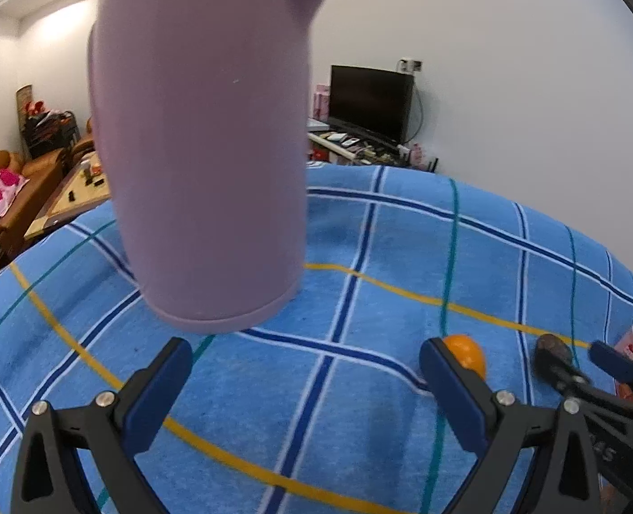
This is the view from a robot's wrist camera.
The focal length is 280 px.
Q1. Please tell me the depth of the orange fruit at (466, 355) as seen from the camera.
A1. That's 0.126 metres.

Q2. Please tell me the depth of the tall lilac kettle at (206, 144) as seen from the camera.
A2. That's 0.103 metres.

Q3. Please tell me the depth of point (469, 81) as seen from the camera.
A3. That's 1.058 metres.

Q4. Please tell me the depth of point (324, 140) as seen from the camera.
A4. That's 1.739 metres.

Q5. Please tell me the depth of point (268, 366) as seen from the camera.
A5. That's 0.143 metres.

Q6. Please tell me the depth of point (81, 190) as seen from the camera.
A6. That's 1.028 metres.

